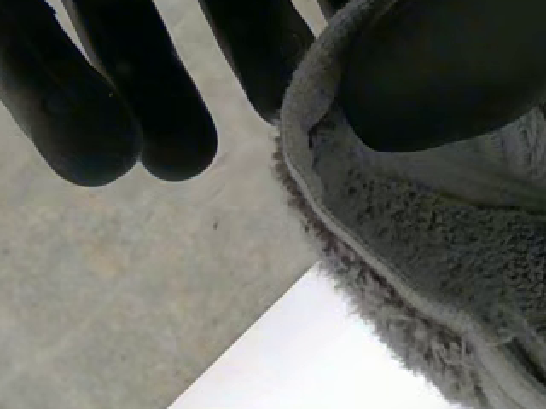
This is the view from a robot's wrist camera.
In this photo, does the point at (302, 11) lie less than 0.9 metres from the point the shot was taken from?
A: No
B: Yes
B
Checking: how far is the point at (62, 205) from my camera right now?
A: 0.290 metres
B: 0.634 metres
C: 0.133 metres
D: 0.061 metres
B
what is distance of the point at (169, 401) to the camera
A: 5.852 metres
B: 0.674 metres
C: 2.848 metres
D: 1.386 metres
B
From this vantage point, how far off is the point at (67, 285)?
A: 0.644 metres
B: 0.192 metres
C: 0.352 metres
A
